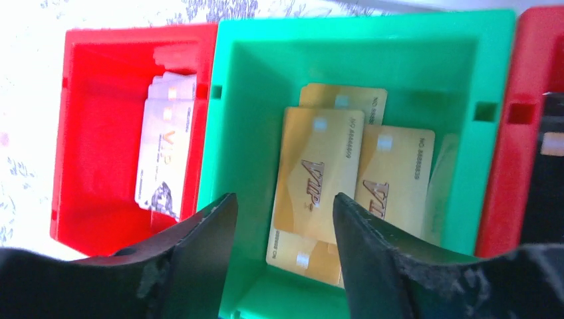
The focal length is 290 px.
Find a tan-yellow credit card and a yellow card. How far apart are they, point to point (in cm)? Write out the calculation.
Tan-yellow credit card: at (320, 96), depth ~ 19.3 cm
Yellow card: at (322, 136), depth ~ 18.7 cm
Difference across the image ~ 2.8 cm
Depth difference = 19.3 - 18.7 = 0.6 cm
Total distance = sqrt(difference across the image**2 + depth difference**2) = sqrt(2.8**2 + 0.6**2) = 2.9 cm
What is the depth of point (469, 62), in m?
0.106
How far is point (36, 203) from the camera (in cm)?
33.6
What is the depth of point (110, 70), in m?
0.205
